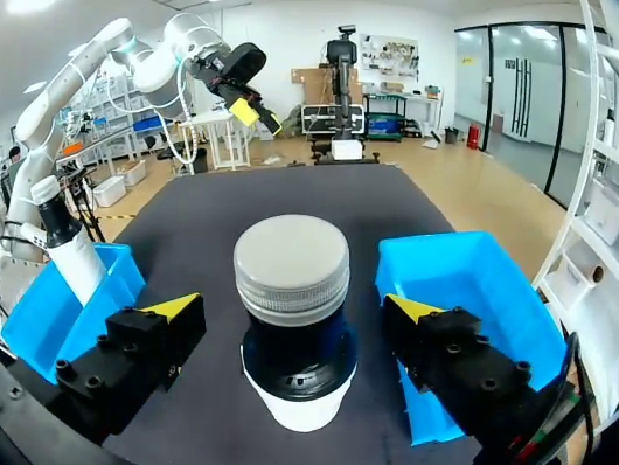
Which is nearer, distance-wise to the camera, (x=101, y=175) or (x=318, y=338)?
(x=318, y=338)

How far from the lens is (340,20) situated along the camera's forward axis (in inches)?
117.29

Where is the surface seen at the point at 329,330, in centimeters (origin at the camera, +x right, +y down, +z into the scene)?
(0.7, 3.4, 8.2)

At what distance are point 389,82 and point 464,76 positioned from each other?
62.01 inches

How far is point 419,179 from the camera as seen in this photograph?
2.41 meters

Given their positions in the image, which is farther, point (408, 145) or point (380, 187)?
point (408, 145)

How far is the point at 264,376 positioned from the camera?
0.331ft

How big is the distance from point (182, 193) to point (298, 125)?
141.36 inches

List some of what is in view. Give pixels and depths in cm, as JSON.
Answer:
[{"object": "bottle", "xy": [292, 326], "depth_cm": 7.3}]

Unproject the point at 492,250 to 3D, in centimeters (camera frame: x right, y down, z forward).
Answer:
(24.0, 2.9, 26.0)

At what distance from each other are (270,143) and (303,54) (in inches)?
65.87

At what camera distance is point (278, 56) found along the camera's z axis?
3.32m

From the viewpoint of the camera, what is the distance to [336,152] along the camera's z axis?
94.58 inches

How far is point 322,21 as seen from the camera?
3.00 m

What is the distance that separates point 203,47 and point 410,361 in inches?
19.99

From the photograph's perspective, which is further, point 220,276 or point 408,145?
point 408,145

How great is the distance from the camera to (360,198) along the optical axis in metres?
0.52

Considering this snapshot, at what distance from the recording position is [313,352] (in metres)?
0.09
